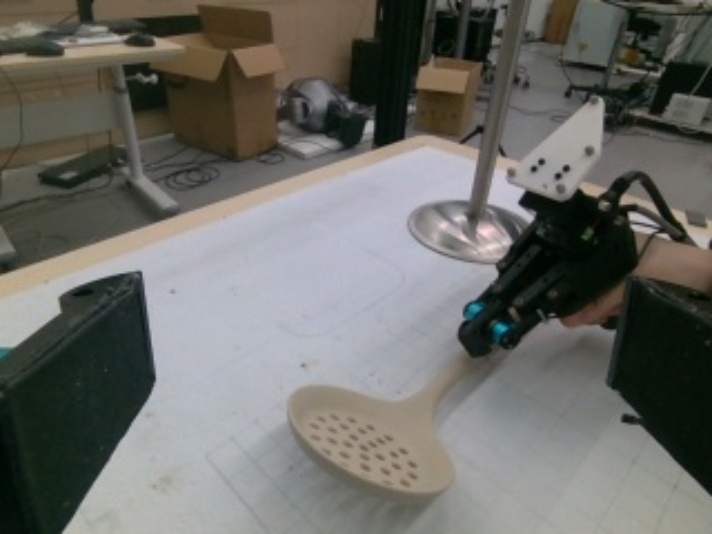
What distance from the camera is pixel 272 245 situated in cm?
51.1

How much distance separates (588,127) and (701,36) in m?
3.280

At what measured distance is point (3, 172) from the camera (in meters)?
2.039

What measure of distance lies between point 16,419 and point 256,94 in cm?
228.1

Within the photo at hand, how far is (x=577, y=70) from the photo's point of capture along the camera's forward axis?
3.966 meters

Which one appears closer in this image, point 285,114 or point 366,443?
point 366,443

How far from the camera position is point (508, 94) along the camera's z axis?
477 mm

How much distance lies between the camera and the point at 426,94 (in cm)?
265.2

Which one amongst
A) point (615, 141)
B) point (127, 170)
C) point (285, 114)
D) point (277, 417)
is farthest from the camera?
point (615, 141)

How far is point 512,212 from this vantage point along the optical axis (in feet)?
1.951

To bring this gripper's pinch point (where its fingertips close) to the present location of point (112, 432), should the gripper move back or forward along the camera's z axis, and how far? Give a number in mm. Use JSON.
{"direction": "back", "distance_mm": 40}

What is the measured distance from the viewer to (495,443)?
31.9 centimetres

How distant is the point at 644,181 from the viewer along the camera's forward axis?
1.044 ft

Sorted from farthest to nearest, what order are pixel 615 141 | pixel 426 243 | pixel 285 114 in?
1. pixel 615 141
2. pixel 285 114
3. pixel 426 243

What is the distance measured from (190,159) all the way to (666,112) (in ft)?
9.046

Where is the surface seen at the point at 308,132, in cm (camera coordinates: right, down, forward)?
(-25.3, -70.6, 251.2)

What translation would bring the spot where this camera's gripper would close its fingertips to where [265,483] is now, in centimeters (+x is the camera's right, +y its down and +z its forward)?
(-5.8, 12.2, 16.8)

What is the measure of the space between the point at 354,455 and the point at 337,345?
13.7 centimetres

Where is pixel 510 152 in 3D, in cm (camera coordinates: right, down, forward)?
(80.6, -60.1, 256.4)

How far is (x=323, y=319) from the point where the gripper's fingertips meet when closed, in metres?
0.306

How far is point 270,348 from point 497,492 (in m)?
0.190

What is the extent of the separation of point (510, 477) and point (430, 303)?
174mm

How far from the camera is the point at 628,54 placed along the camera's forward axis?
373.0 centimetres

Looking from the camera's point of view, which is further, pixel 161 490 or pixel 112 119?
pixel 112 119

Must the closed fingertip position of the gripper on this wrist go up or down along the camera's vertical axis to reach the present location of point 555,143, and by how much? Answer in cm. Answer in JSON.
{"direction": "up", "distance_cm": 8.7}

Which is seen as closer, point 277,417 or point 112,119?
point 277,417

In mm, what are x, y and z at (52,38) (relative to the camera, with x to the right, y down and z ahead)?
(-929, -699, 1409)
